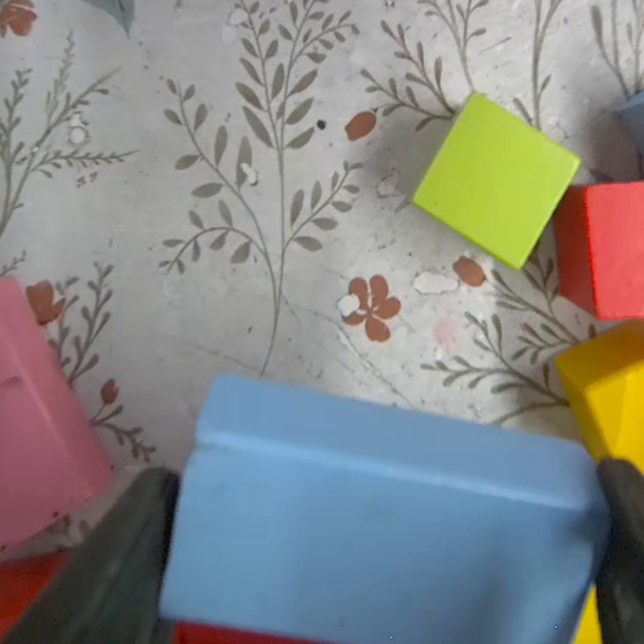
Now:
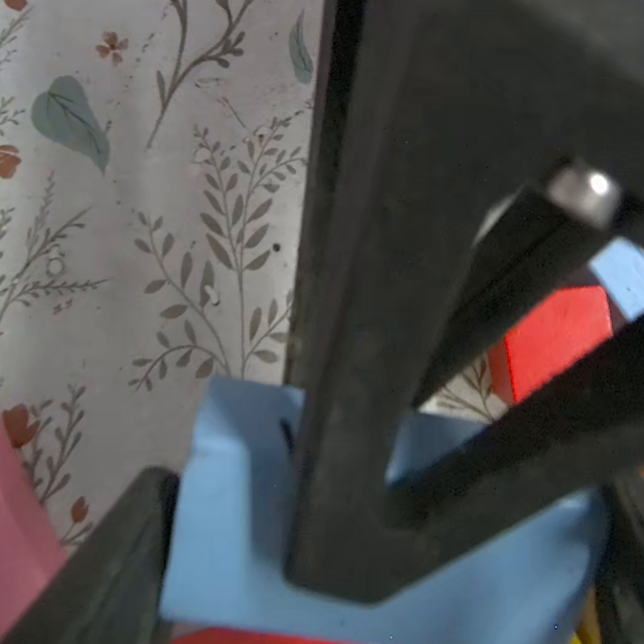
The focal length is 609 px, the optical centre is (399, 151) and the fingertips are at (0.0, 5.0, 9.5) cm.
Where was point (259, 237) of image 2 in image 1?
[302, 113]
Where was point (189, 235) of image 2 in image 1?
[224, 106]
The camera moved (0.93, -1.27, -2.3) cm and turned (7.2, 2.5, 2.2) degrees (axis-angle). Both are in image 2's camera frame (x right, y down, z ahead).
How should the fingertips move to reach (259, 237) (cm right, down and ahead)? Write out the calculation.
Match in image 1: (302, 113)
Lens distortion: small, but non-square pixels can throw off triangulation
Depth by eye: about 18.7 cm
Right of the camera = (x - centre x) * depth / focal length = (259 - 399) * 18.7 / 609 = -4.3 cm
Down from the camera = (y - centre y) * depth / focal length = (237 - 151) * 18.7 / 609 = 2.6 cm
Offset = (right, down, depth) - fingertips = (-4.3, 2.6, 18.7) - (0.0, 5.0, 9.5) = (-4.3, -2.4, 9.2) cm
Between the fingers? no
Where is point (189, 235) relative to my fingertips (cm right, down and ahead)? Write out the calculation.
Match in image 1: (224, 106)
Lens distortion: small, but non-square pixels can throw off triangulation
Depth by eye: about 18.7 cm
Right of the camera: about -6.4 cm
Down from the camera: about 2.4 cm
Offset = (right, down, depth) - fingertips = (-6.4, 2.4, 18.7) - (0.0, 5.0, 9.5) = (-6.4, -2.6, 9.2) cm
Between the fingers? no
